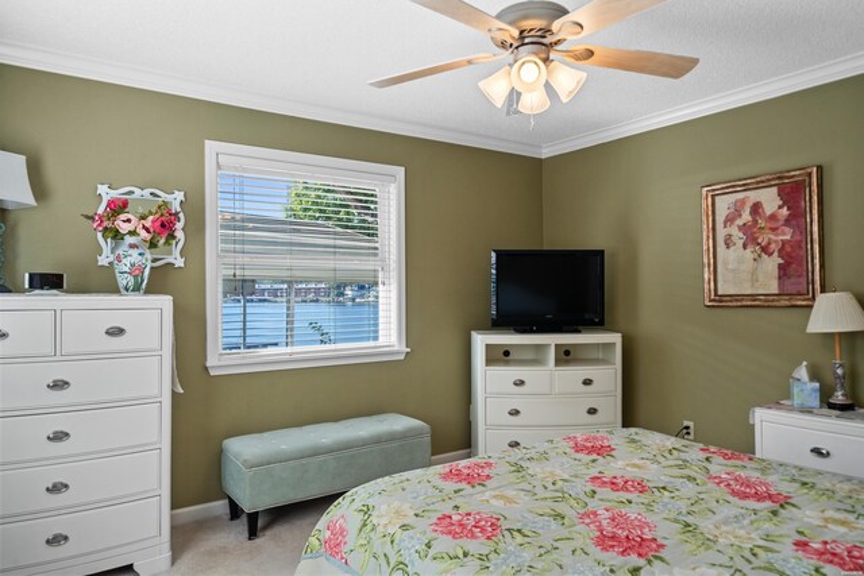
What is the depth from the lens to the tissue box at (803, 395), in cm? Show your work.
Edges: (790, 393), (820, 393)
Real size across the line of sight ≈ 16.1 cm
Apparent size = 820 − 790 = 30 px
Focal length ≈ 580 px
Depth = focal length × real size ÷ apparent size = 580 × 16.1 ÷ 30 = 311.3 cm
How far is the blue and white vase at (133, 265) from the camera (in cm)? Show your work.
Edges: (130, 236), (130, 295)
Real size across the line of sight ≈ 29.3 cm
Apparent size = 295 − 236 = 59 px
Depth = focal length × real size ÷ apparent size = 580 × 29.3 ÷ 59 = 288.0 cm
